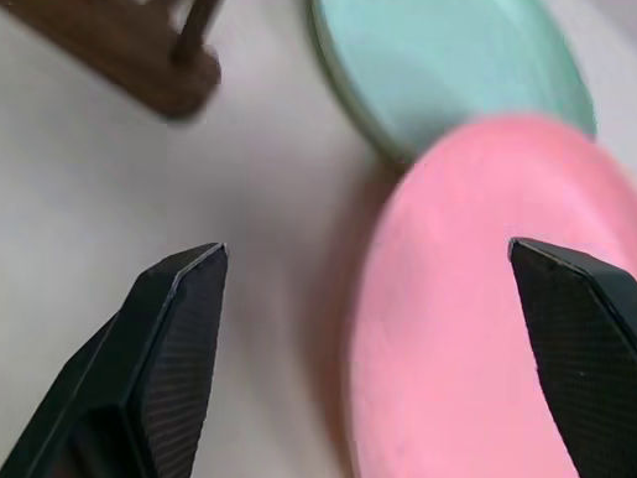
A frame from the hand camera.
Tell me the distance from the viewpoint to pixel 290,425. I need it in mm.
157

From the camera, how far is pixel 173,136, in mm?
175

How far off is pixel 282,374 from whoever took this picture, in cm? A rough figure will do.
16

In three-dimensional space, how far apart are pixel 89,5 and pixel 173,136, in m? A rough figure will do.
0.05

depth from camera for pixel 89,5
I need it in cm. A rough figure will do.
16

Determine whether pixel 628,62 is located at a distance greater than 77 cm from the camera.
no

